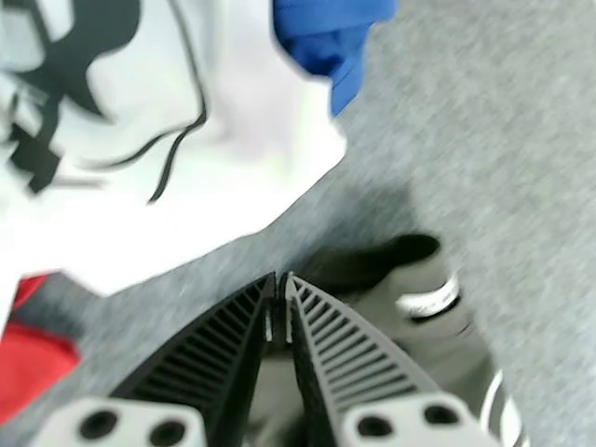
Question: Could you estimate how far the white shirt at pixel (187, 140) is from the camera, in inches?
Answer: 6.3

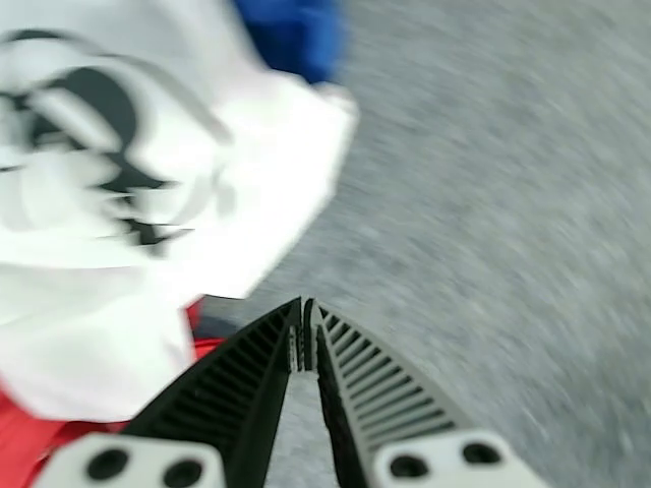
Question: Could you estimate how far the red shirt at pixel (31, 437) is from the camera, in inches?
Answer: 8.8

